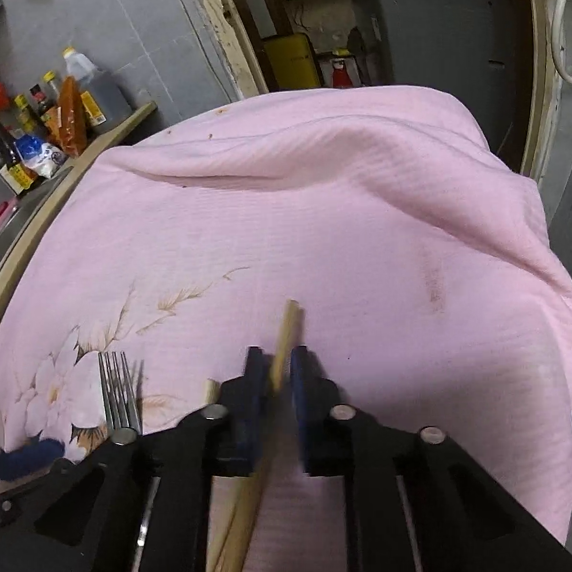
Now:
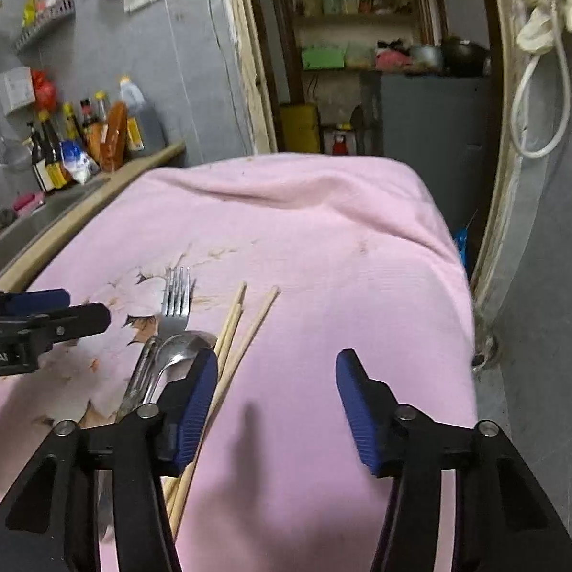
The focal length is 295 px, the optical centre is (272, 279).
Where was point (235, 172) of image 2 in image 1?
[200, 137]
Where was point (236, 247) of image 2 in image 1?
[202, 288]
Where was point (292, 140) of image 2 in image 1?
[283, 75]
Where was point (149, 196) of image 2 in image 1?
[97, 191]
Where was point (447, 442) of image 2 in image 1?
on the gripper
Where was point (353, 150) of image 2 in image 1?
[357, 78]
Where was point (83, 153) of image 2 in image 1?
[44, 144]
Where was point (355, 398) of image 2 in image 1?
on the gripper
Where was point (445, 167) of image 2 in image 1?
[465, 89]
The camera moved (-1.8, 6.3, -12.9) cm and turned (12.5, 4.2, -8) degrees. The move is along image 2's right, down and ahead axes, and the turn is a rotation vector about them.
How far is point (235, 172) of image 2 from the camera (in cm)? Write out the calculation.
In image 1: (200, 137)
Lens distortion: too large to triangulate
Depth ≈ 39.0 cm
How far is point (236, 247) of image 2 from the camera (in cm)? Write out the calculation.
In image 1: (202, 288)
Lens distortion: small
Without the rotation = (202, 288) rotated by (-12.5, -4.2, 8) degrees = (171, 343)
Disparity in y = 343 − 247 = 96 px
Pixels from centre = 343 − 279 = 64 px
Depth = (focal length × move down − pixels from centre × move ahead) ÷ disparity = (295 × 6.3 − 64 × (-12.9)) ÷ 96 = (1858.5 − (-825.6)) ÷ 96 = 2684.1 ÷ 96 = 28.0 cm
